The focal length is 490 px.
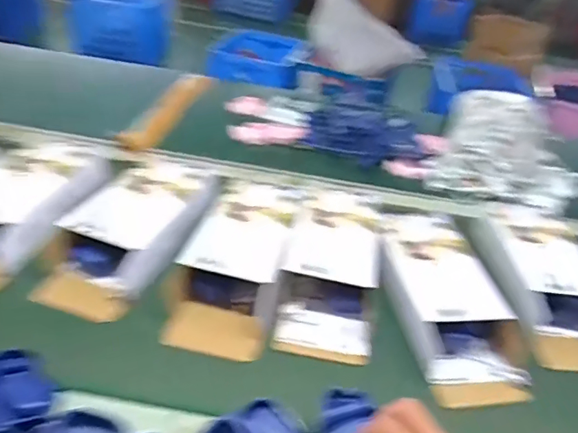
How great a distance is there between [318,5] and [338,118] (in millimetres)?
1915

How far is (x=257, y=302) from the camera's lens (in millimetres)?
517

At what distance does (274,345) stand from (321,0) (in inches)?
96.32

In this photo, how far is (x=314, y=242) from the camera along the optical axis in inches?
22.85

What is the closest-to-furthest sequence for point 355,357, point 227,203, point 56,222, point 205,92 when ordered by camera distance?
1. point 355,357
2. point 56,222
3. point 227,203
4. point 205,92

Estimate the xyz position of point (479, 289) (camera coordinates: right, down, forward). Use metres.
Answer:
(0.214, 0.081, 0.547)

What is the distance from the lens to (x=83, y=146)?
704 millimetres

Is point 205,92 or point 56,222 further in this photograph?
point 205,92

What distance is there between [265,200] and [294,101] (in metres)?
0.441

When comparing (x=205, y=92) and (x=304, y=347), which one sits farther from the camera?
(x=205, y=92)

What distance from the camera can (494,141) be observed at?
807 mm

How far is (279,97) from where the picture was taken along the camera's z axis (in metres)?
1.020

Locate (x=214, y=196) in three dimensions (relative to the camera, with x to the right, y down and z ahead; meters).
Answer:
(-0.095, -0.026, 0.632)

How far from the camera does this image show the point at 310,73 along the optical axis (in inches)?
84.66

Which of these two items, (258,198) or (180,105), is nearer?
(258,198)

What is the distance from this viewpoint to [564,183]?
877mm

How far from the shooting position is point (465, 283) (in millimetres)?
552

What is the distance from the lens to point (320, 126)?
35.47 inches

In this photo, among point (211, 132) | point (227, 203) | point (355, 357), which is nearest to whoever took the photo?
point (355, 357)

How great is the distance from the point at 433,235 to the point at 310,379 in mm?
235

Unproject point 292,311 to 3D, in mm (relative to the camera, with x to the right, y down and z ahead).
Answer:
(4, 106, 552)

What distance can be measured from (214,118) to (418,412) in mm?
670

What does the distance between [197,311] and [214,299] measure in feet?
0.072
